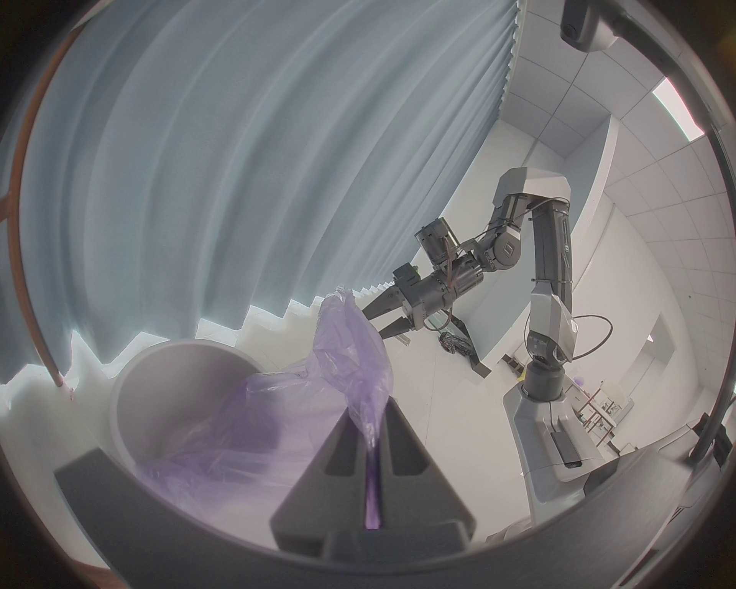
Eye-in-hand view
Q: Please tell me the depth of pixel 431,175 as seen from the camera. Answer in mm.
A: 1147 millimeters
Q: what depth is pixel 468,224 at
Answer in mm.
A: 2208 millimeters
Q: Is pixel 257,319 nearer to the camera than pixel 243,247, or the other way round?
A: pixel 243,247
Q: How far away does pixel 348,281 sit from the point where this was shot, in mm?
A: 1110 millimeters
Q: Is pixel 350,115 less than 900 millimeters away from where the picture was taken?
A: yes
